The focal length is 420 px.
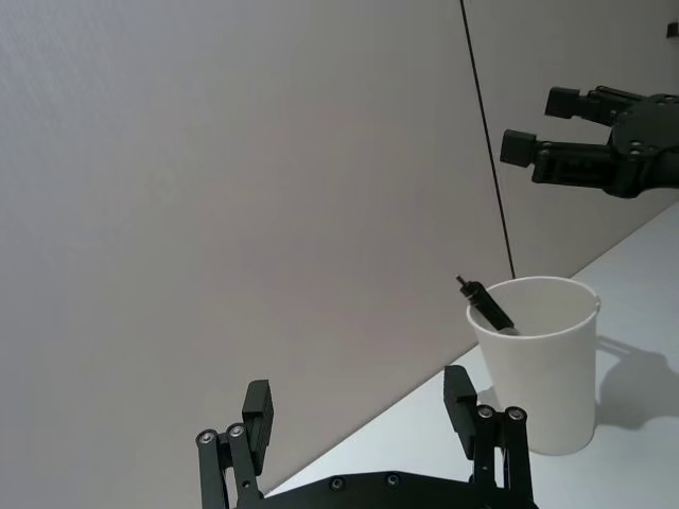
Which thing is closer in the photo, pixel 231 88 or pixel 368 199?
pixel 231 88

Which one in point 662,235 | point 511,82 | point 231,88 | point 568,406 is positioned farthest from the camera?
point 662,235

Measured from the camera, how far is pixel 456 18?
408 mm

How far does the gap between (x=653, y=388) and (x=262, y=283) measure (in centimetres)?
32.8

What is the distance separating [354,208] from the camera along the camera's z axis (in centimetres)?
36.9

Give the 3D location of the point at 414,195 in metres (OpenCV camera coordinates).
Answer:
(0.070, -0.050, 0.400)

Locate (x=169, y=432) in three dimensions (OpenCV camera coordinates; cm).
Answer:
(-12.6, 13.5, 30.5)

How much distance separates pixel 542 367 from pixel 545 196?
11.61 inches

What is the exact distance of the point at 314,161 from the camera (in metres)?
0.345

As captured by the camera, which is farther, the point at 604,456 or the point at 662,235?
the point at 662,235

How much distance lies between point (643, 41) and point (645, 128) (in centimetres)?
48.9

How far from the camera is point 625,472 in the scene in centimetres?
27.7

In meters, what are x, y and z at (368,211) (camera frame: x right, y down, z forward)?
(0.025, -0.033, 0.376)

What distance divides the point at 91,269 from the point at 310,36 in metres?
0.239

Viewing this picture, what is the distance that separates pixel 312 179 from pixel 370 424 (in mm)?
232

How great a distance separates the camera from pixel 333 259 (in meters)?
0.363

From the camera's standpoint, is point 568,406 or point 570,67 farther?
point 570,67

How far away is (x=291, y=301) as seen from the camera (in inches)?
13.61

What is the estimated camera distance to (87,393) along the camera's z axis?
0.276m

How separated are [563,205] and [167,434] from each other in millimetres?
500

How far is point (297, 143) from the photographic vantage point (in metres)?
0.336

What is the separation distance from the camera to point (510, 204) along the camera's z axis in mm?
471

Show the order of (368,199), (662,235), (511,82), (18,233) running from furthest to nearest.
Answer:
(662,235) → (511,82) → (368,199) → (18,233)
